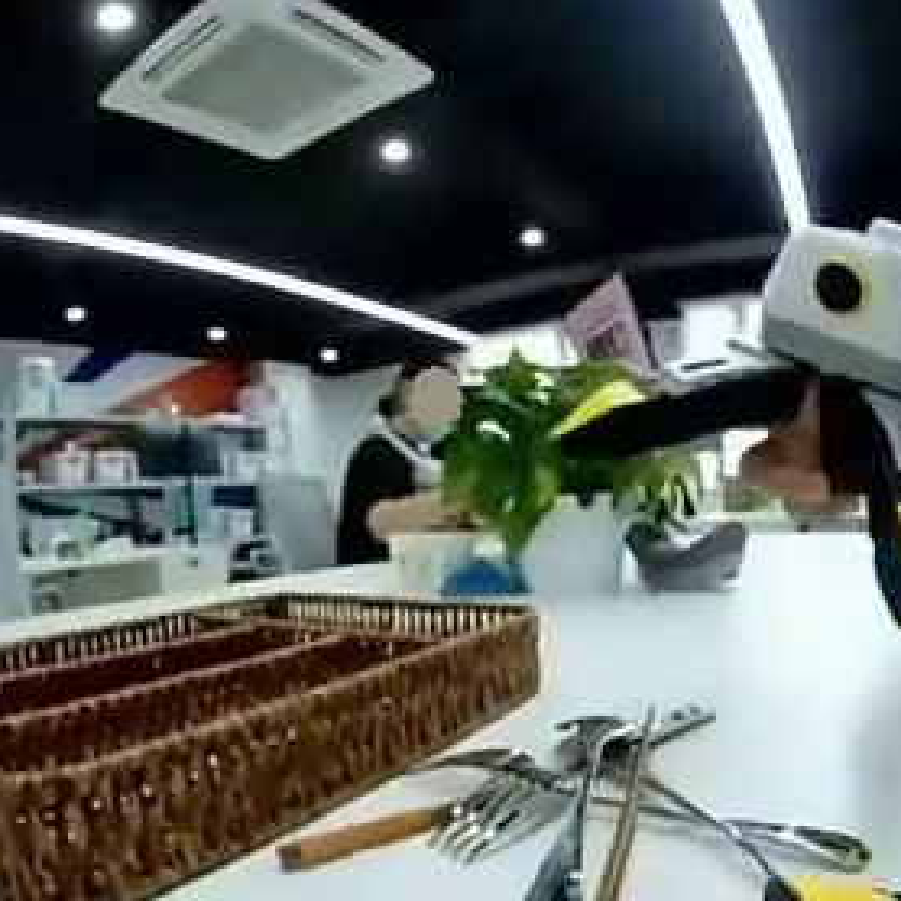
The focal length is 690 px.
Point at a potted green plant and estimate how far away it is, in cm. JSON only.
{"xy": [559, 510], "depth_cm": 82.1}
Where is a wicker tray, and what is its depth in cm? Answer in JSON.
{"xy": [111, 763], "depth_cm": 19.0}
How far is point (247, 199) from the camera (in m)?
3.34
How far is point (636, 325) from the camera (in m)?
1.91
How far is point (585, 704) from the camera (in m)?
0.39
